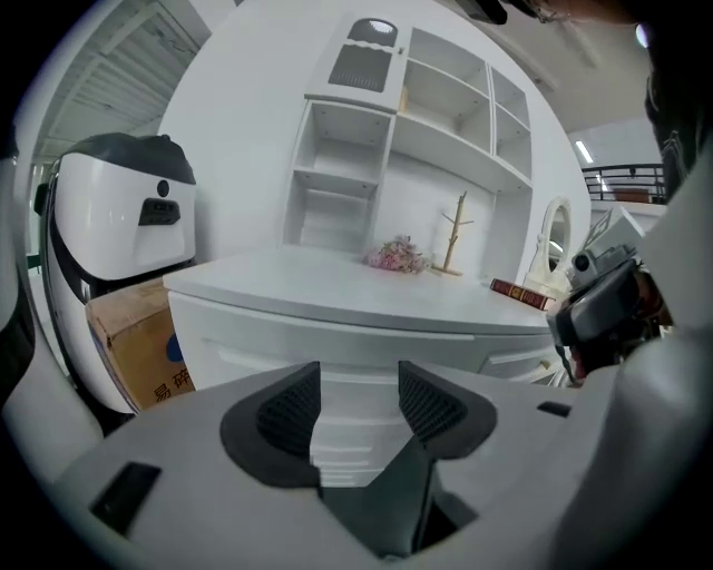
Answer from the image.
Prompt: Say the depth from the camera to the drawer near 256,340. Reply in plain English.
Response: Somewhere near 0.158 m.

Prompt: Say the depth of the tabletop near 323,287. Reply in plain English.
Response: Somewhere near 0.213 m.

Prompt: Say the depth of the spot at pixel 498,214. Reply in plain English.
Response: Somewhere near 0.719 m.

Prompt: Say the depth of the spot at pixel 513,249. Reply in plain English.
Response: Somewhere near 0.637 m.

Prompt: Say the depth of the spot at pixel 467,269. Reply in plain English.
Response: Somewhere near 0.837 m.

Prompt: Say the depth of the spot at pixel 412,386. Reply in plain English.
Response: Somewhere near 0.075 m.

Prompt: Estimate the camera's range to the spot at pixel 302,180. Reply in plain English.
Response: 0.520 m from the camera.

